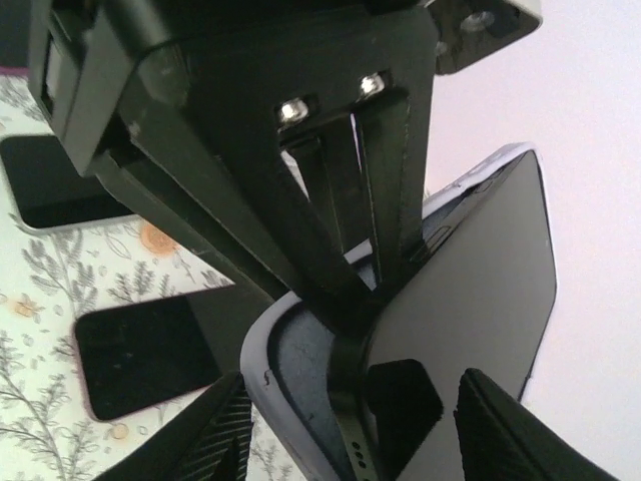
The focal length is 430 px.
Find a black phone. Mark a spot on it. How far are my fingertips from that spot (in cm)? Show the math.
Where the fingertips would meet: pixel (359, 397), depth: about 9.5 cm
Black phone: pixel (158, 346), depth: about 29.7 cm
Ahead = object depth - fingertip depth = 29.7 - 9.5 = 20.2 cm
Right of the fingertips: about -13.5 cm
Down from the fingertips: about 3.7 cm
Straight-line distance = sqrt(ahead^2 + right^2 + down^2) = sqrt(20.2^2 + (-13.5)^2 + 3.7^2) = 24.6 cm
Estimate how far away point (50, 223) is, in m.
0.281
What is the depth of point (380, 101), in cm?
9.5
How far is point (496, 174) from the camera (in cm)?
14.9
